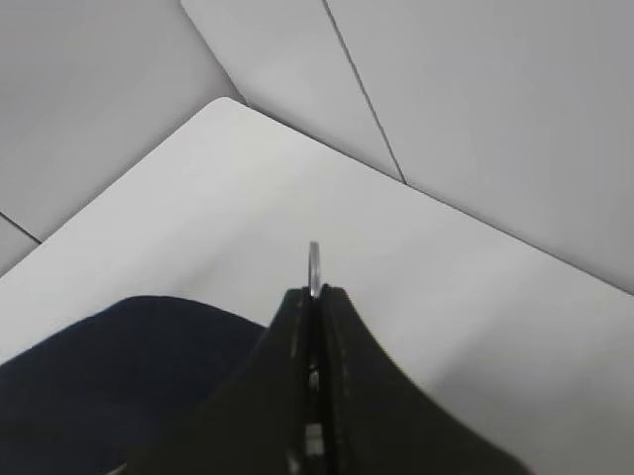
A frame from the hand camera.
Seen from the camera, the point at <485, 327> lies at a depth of 30 cm.
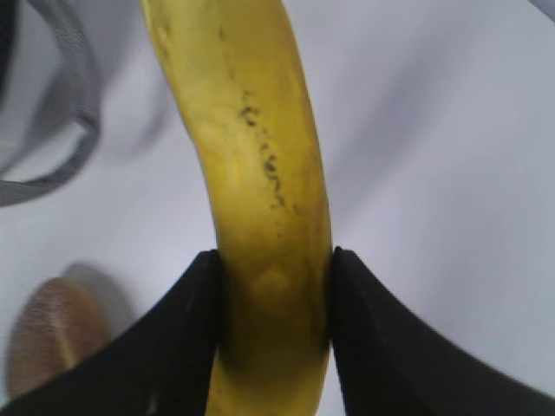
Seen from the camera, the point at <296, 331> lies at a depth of 11 cm.
